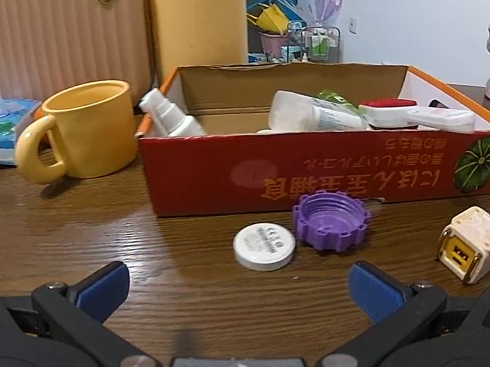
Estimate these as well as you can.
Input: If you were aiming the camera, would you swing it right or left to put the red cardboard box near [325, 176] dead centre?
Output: right
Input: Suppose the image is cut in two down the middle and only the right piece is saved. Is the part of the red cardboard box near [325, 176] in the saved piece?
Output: yes
